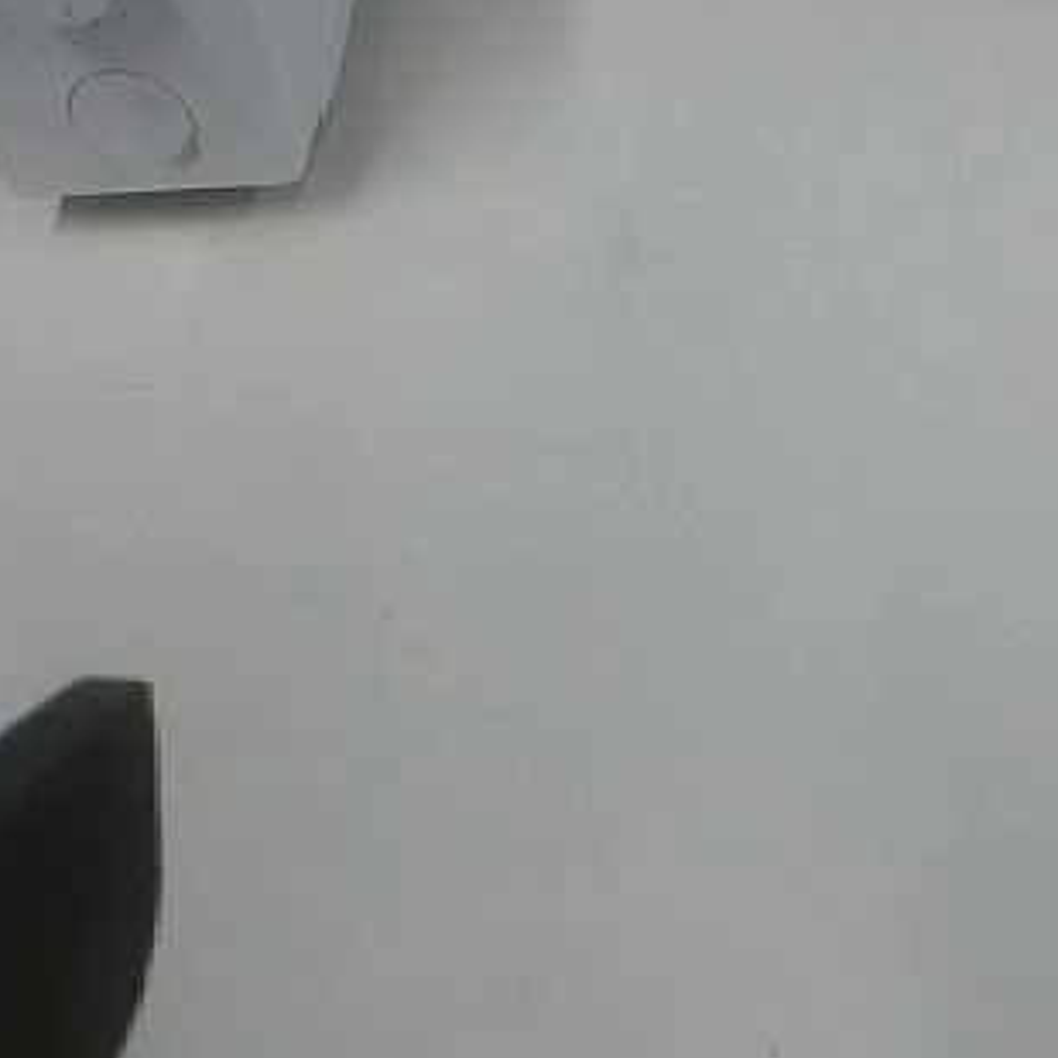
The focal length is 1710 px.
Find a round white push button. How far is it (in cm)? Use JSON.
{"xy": [131, 118], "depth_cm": 50.8}
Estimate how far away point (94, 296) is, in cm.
51.7
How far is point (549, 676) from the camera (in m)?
0.408
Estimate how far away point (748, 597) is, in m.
0.420
